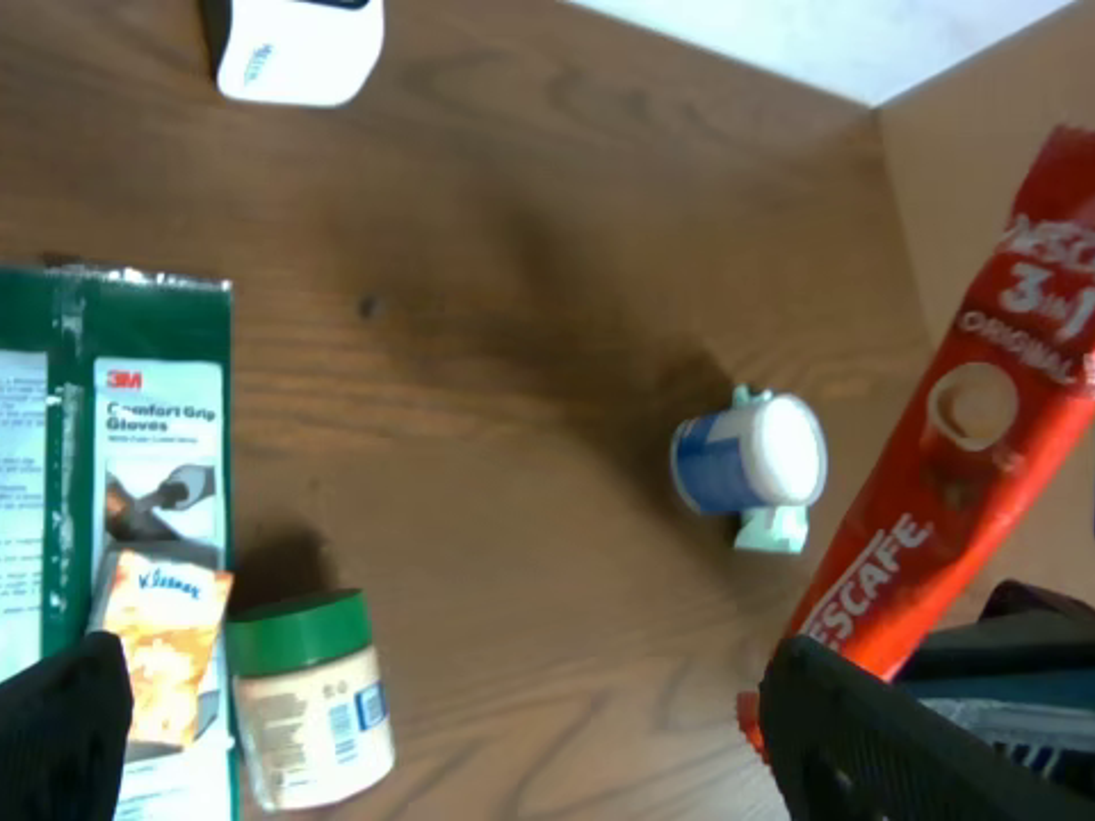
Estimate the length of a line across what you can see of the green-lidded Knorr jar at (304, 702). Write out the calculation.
True size ≈ 6.5 cm
Opposite edges: (237, 716), (383, 686)
Size in pixels = √((383 − 237)² + (716 − 686)²) = 149 px
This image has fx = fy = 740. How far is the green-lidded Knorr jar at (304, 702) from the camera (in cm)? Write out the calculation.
Distance = focal length × true size ÷ size in pixels = 740 × 6.5 ÷ 149 = 32.3 cm
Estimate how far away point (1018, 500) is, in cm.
13.5
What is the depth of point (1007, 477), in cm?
13.4
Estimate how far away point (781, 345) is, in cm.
68.5
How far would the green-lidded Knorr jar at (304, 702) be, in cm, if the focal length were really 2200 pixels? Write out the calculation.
Distance = focal length × true size ÷ size in pixels = 2200 × 6.5 ÷ 149 = 96.0 cm
